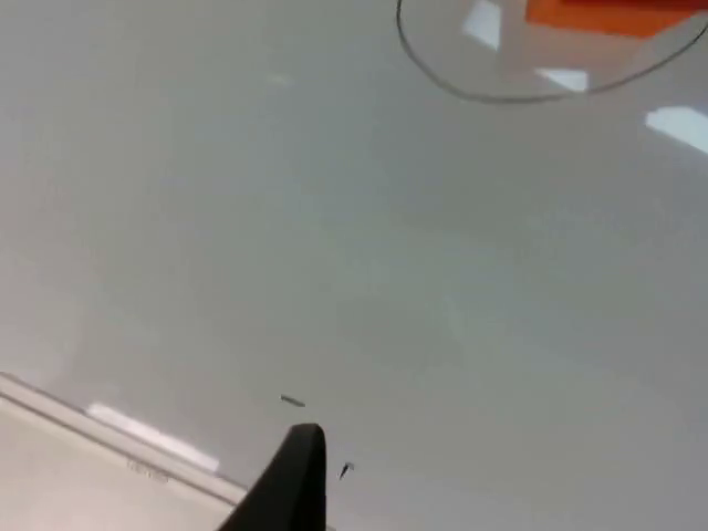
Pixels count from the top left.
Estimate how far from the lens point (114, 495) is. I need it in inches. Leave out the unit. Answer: 13.3
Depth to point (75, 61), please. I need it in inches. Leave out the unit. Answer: 11.7
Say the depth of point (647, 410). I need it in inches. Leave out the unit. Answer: 11.8
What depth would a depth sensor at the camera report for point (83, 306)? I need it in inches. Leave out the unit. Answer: 12.5
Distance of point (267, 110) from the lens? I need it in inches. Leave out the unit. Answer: 11.5
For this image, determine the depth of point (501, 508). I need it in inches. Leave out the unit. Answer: 12.4
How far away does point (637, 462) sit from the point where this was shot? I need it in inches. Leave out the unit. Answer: 12.0
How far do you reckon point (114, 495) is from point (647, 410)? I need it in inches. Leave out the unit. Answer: 10.0
